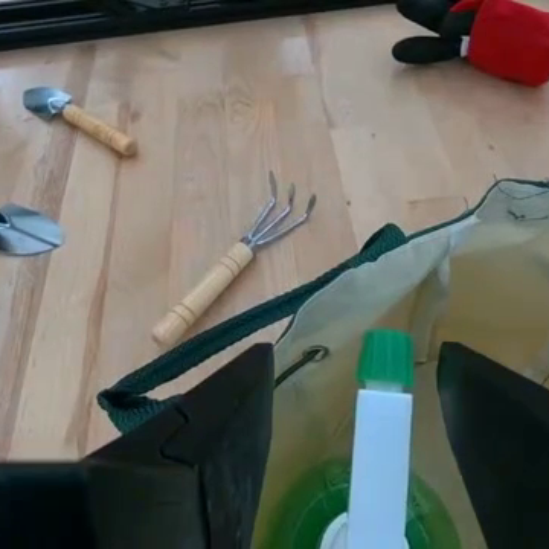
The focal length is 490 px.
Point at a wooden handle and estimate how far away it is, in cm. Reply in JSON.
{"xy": [186, 311], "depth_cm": 32.5}
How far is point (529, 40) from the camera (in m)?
0.43
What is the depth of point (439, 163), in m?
0.42
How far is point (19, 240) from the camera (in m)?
0.39
